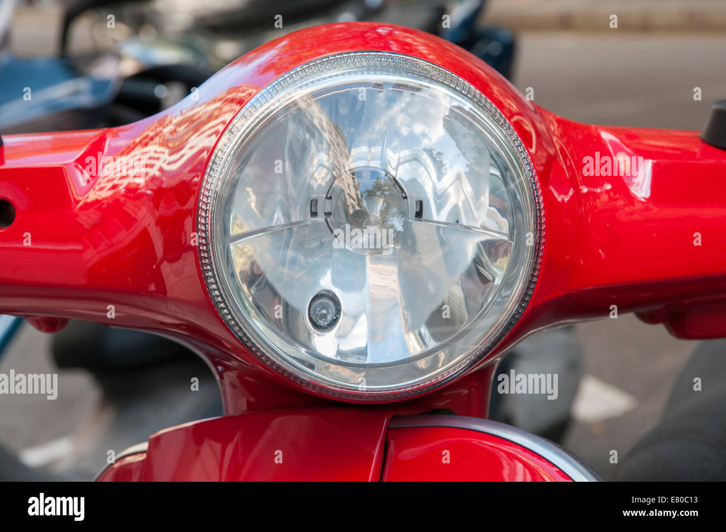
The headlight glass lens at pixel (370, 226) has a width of 6 inches.
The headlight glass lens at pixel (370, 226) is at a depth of 20 inches.
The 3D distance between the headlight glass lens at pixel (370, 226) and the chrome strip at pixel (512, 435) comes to 5 inches.
